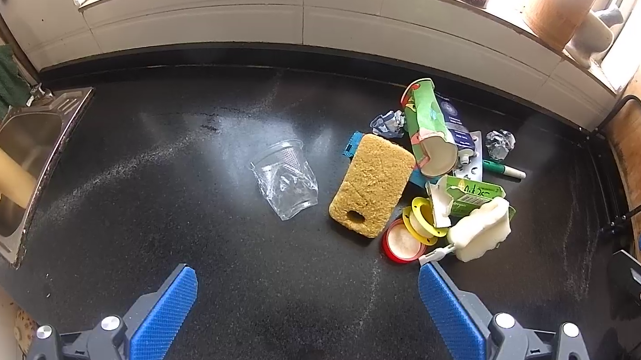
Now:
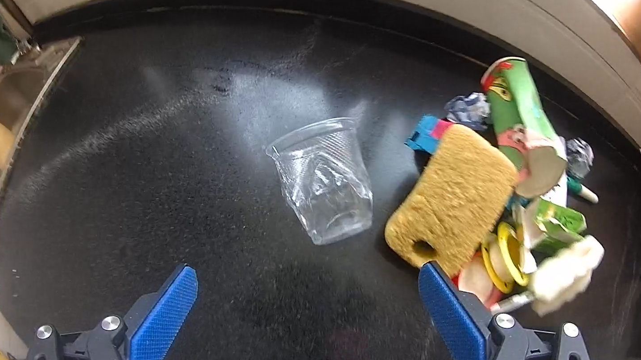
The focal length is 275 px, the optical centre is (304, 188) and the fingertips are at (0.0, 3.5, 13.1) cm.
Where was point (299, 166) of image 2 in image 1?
[270, 175]
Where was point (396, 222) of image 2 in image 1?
[334, 201]
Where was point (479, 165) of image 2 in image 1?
[384, 157]
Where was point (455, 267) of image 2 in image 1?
[379, 227]
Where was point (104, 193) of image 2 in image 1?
[133, 205]
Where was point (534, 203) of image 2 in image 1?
[441, 180]
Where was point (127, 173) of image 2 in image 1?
[152, 190]
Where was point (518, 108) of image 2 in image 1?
[418, 115]
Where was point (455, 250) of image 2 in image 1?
[376, 214]
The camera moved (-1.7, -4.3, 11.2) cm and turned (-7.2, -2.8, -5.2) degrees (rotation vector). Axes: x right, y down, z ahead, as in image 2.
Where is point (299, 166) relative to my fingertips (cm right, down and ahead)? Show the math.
Same point in image 1: (270, 175)
Lens distortion: small
Corrected for the turn = (270, 175) rotated by (7.2, 2.8, 5.2) degrees = (286, 138)
Shift in y = 138 - 166 = -28 px
Pixels from centre = 138 - 188 = -50 px
Depth = (focal length * move down - pixels from centre * move ahead) / shift = (275 * (-4.3) - (-50) * 11.2) / (-28) = (-1182.5 - (-560)) / (-28) = -622.5 / (-28) = 22.2 cm
Right of the camera = (x - centre x) * depth / focal length = (299 - 304) * 22.2 / 275 = -0.4 cm
Down from the camera = (y - centre y) * depth / focal length = (166 - 188) * 22.2 / 275 = -1.8 cm
Offset = (right, down, depth) - fingertips = (-0.4, -1.8, 22.2) - (0.0, 3.5, 13.1) = (-0.4, -5.3, 9.1) cm
Would closing now pinch that exact spot? no
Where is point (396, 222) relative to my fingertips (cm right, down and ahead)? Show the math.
Same point in image 1: (334, 201)
Lens distortion: small
Corrected for the turn = (334, 201) rotated by (7.2, 2.8, 5.2) degrees = (348, 170)
Shift in y = 170 - 222 = -52 px
Pixels from centre = 170 - 188 = -18 px
Depth = (focal length * move down - pixels from centre * move ahead) / shift = (275 * (-4.3) - (-18) * 11.2) / (-52) = (-1182.5 - (-201.6)) / (-52) = -980.9 / (-52) = 18.9 cm
Right of the camera: about 6.5 cm
Down from the camera: about 2.4 cm
Offset = (right, down, depth) - fingertips = (6.5, 2.4, 18.9) - (0.0, 3.5, 13.1) = (6.5, -1.1, 5.8) cm
Would closing now pinch that exact spot? no
